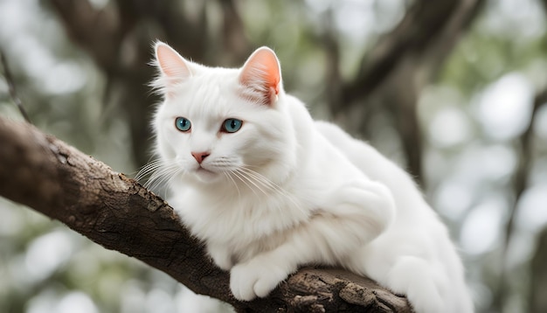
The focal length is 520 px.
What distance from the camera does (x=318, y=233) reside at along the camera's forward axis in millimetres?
1655

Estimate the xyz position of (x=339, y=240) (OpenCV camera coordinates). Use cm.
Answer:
(21, 27, 165)

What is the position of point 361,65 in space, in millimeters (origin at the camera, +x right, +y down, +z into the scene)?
(603, -627, 3561)

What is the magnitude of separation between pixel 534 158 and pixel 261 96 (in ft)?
8.89

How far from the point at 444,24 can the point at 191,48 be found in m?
1.61

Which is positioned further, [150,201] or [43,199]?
[150,201]

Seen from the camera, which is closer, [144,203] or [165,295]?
[144,203]

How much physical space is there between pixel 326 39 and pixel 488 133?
1.38 metres

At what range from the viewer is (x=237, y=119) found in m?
1.61

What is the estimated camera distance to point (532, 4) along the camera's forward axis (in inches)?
139

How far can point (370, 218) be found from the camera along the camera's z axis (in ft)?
5.37

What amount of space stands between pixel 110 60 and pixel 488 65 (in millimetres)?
2595

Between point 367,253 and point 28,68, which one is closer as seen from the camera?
point 367,253

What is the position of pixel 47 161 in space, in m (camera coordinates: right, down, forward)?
(-0.53, 0.01, 1.21)

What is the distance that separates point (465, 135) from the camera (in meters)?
3.92

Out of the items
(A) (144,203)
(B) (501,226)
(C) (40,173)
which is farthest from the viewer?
(B) (501,226)

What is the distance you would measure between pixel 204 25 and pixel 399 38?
4.20ft

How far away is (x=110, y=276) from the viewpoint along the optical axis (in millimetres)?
3662

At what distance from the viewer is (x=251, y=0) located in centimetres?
383

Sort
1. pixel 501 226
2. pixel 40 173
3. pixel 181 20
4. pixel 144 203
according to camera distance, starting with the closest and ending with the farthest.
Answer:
pixel 40 173
pixel 144 203
pixel 181 20
pixel 501 226

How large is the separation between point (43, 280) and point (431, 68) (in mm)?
2917

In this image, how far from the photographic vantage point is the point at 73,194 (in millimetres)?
1333

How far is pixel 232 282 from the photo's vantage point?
1.62 meters
